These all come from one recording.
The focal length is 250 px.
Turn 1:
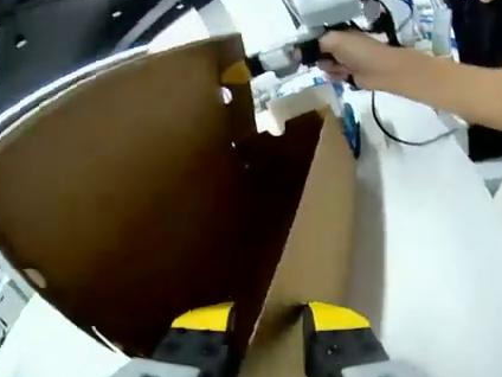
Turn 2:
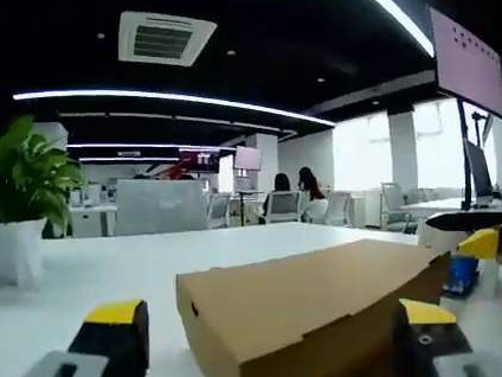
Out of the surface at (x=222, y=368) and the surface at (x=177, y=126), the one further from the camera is the surface at (x=177, y=126).
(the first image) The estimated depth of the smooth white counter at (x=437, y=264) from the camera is 15.7 cm.
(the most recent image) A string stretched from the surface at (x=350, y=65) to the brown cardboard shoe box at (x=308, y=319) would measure 390.1 cm.
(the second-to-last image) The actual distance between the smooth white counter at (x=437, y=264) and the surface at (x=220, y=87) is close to 29.2 cm.
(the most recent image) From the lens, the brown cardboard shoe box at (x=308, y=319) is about 14.1 cm away.
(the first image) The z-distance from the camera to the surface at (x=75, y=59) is 289.0 cm.
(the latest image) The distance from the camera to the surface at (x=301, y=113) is 498.0 cm.
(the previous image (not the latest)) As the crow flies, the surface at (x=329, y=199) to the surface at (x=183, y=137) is 14.5 cm.
